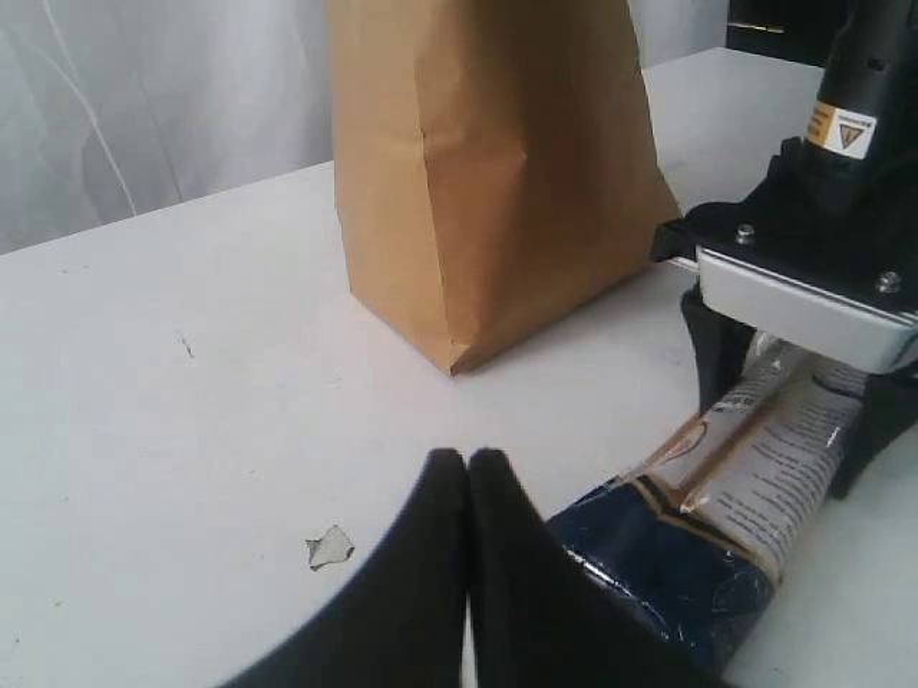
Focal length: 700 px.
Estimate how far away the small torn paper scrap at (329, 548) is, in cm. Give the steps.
Physical size ~ 1.9 cm
Endpoints: (311, 558), (349, 539)
Apparent size = sqrt((349 - 311)**2 + (558 - 539)**2) = 42 px
Depth = focal length * physical size / apparent size = 700 * 1.9 / 42 = 31.7 cm
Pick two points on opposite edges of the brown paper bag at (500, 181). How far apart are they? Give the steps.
Physical size ~ 20.3 cm
Endpoints: (337, 188), (660, 175)
Apparent size = sqrt((660 - 337)**2 + (188 - 175)**2) = 323 px
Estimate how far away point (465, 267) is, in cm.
37.8
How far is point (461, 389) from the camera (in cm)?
41.9
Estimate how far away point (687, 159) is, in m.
0.67
